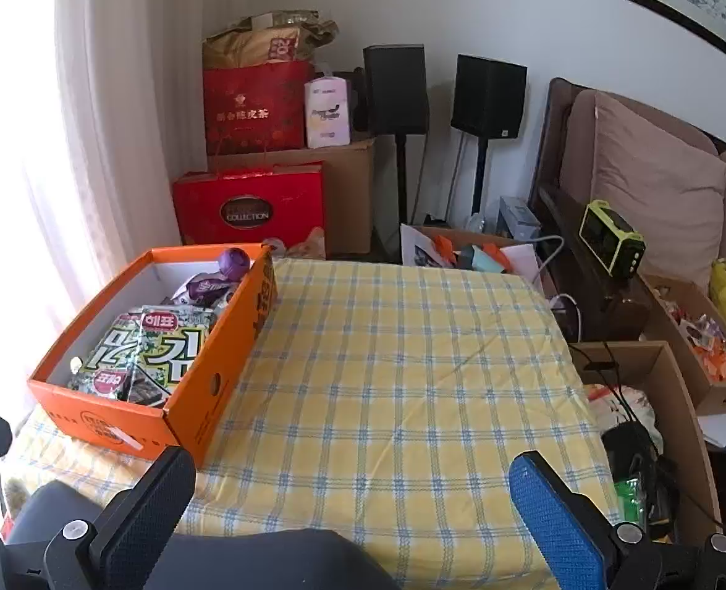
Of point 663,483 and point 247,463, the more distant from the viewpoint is point 663,483.
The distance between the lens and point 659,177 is 73.9 cm.
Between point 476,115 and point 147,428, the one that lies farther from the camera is point 476,115.
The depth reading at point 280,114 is 74.0 cm.
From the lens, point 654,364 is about 48.9 cm away.
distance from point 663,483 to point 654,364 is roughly 20.4 cm
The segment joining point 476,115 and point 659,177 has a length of 51.9 cm.
